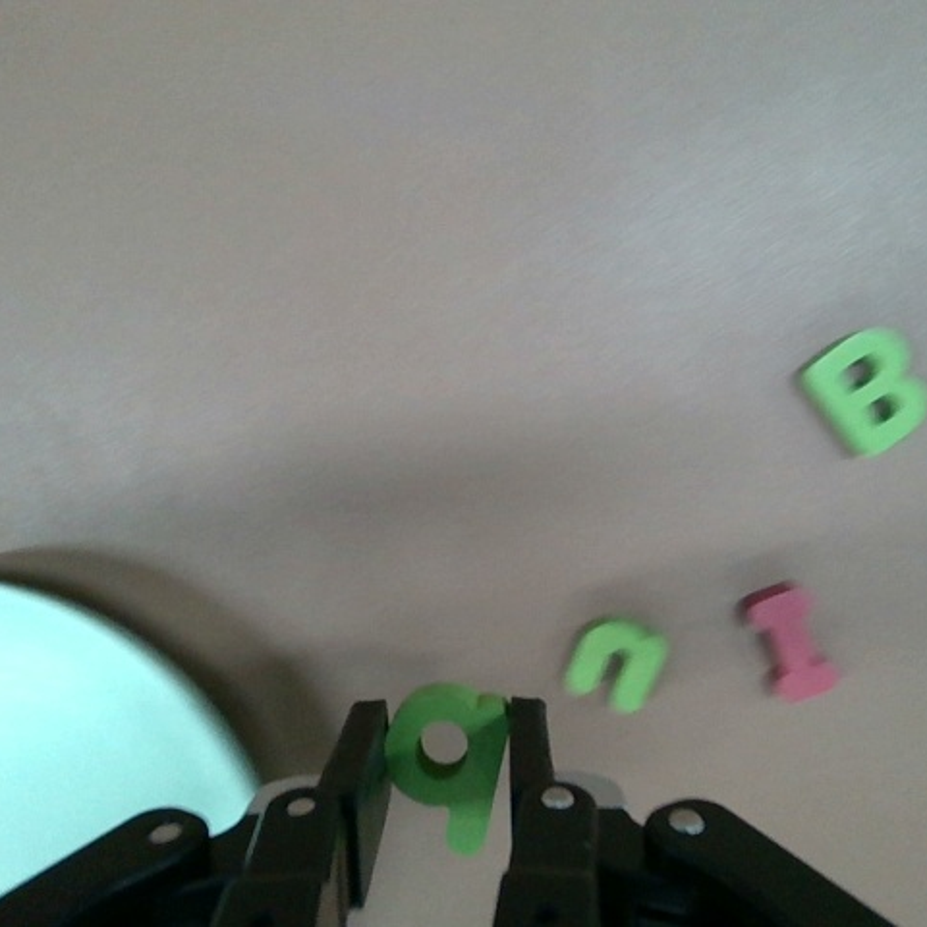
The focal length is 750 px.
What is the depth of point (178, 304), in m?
0.223
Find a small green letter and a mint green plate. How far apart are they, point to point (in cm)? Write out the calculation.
Small green letter: pixel (860, 385), depth ~ 20.5 cm
Mint green plate: pixel (31, 725), depth ~ 23.9 cm
Offset across the image ~ 27.2 cm
Depth offset = 23.9 - 20.5 = 3.4 cm
Distance = sqrt(offset across the image**2 + depth offset**2) = sqrt(27.2**2 + 3.4**2) = 27.4 cm
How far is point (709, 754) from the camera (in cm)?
22.7
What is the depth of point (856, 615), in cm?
21.8
